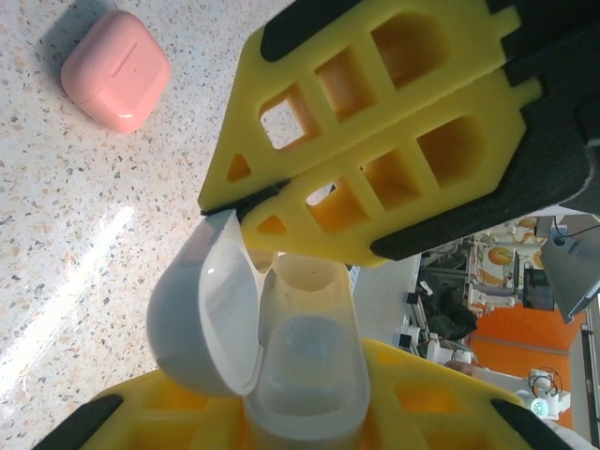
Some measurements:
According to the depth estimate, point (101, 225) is 0.199m from the camera.
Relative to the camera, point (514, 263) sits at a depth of 3.525m.
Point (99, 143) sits 0.196m from the camera.
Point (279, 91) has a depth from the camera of 0.064m.
